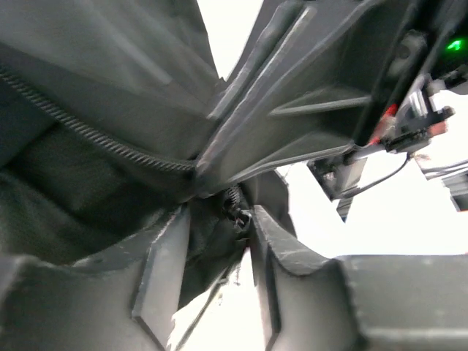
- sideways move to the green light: Right 157 mm.
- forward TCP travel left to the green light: 109 mm.
